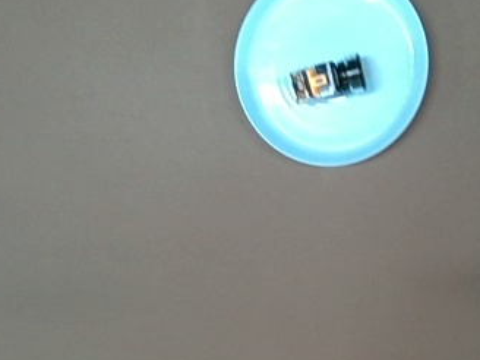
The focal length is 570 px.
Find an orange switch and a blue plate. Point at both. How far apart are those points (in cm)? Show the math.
Orange switch: pixel (328, 79), depth ≈ 52.0 cm
Blue plate: pixel (331, 133), depth ≈ 56.0 cm
Offset across the image ≈ 4.2 cm
Depth offset = 56.0 − 52.0 = 4.0 cm
Distance = √(offset across the image² + depth offset²) = √(4.2² + 4.0²) = 5.8 cm
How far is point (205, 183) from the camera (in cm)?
60.1
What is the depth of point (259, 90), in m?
0.56
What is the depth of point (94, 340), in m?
0.67
